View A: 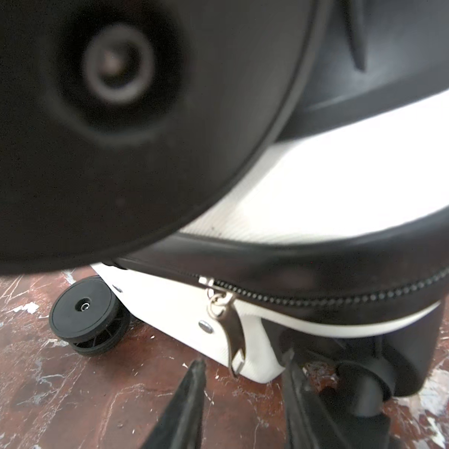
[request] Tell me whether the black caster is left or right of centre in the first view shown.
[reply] Left
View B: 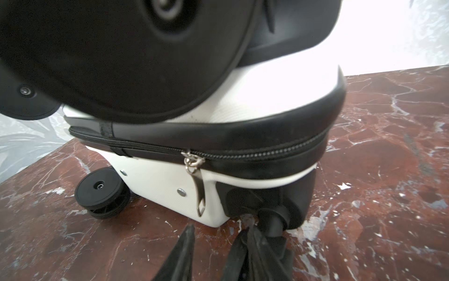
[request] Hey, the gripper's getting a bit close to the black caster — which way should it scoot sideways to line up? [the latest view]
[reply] Left
